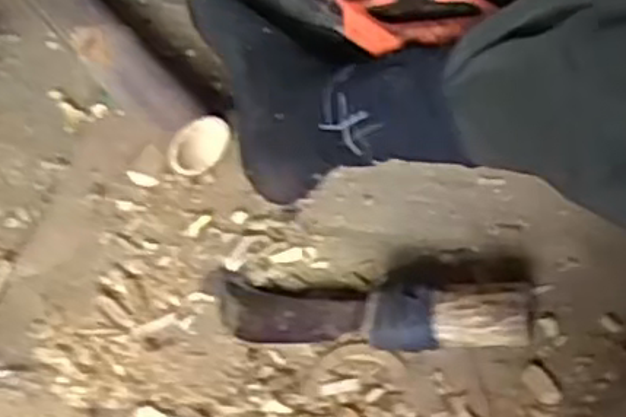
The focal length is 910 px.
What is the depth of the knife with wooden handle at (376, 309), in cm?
65.4
